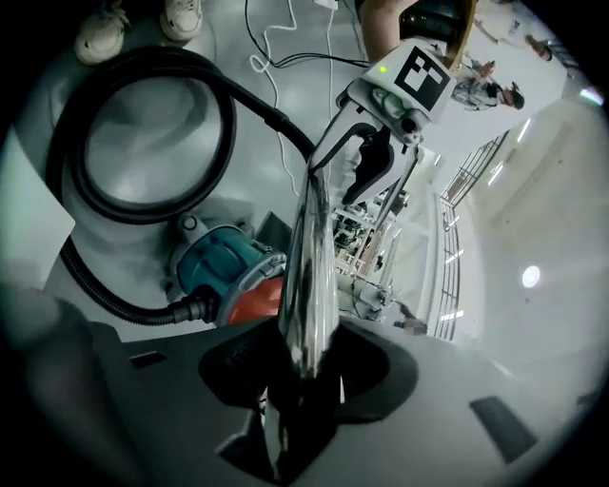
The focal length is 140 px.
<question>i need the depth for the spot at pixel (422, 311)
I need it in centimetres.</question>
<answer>237.2 cm.</answer>
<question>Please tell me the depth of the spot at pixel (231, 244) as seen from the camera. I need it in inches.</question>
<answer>15.0 in.</answer>
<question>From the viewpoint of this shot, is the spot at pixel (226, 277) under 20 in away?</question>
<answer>Yes.</answer>
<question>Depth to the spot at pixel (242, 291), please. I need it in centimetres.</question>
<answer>31.2 cm.</answer>
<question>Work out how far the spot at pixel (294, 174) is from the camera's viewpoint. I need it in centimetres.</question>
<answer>82.7 cm.</answer>
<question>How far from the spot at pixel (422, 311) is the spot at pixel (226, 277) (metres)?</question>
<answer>3.515 m.</answer>
